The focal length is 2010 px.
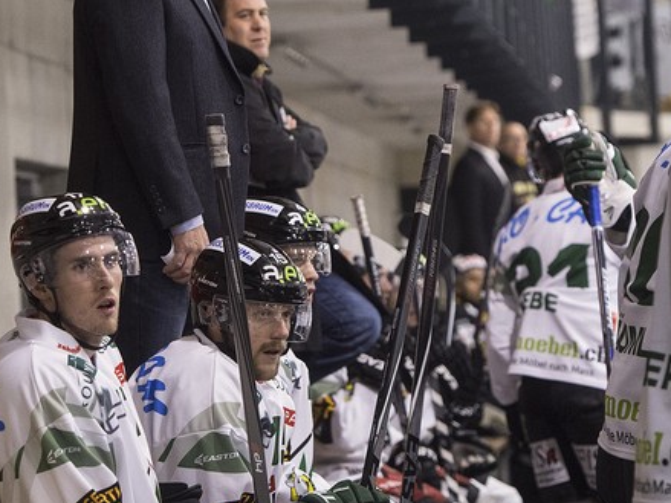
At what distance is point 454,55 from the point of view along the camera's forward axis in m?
12.7

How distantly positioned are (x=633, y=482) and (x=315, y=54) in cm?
952

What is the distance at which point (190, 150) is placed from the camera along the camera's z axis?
4411 mm

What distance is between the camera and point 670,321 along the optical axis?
3116 millimetres

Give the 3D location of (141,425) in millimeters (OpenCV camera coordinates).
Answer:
(-370, 332, 3875)

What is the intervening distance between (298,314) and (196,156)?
0.43 metres

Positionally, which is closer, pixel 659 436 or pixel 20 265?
pixel 659 436

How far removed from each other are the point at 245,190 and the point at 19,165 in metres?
5.22

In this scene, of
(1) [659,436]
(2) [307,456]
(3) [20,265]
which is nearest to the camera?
(1) [659,436]

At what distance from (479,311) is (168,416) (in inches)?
202

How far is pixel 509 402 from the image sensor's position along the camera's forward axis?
6.90m

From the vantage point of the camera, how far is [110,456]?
3.46 m

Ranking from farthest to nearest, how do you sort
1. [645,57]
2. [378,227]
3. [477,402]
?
1. [378,227]
2. [645,57]
3. [477,402]

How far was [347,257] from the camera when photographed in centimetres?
621

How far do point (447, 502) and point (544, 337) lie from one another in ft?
1.98

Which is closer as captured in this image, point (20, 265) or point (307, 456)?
point (20, 265)

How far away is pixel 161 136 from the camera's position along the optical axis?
419 cm

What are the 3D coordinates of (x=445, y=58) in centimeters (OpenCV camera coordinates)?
(71, -124, 1287)

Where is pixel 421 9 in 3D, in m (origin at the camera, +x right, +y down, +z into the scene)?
(0.45, -1.28, 10.60)

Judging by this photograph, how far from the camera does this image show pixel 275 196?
218 inches

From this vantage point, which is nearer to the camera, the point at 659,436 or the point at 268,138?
the point at 659,436

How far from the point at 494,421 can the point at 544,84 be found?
472cm

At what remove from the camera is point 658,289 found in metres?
3.15
